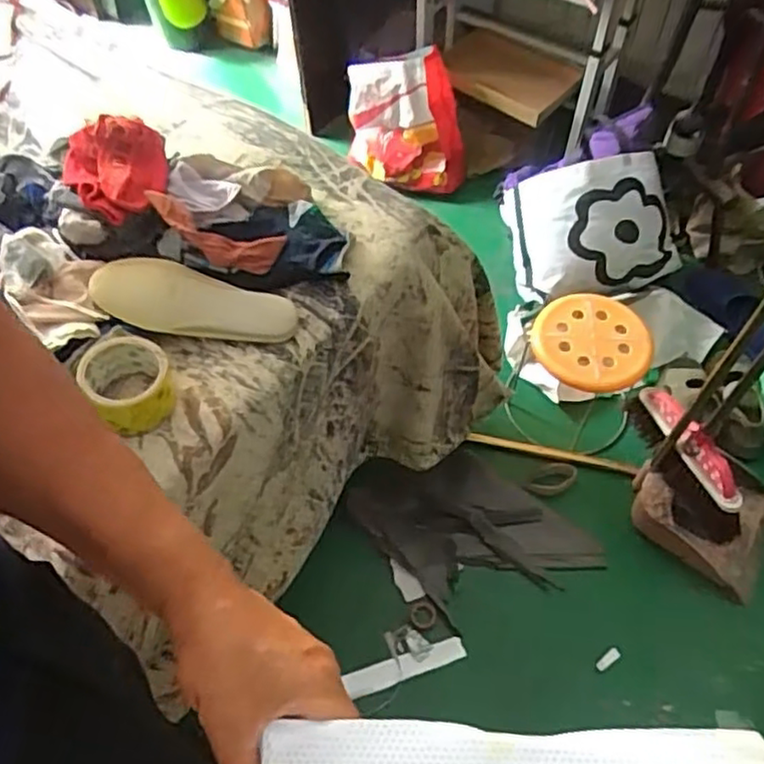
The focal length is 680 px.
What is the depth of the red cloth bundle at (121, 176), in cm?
80.3
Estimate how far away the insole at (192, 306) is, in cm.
80.1
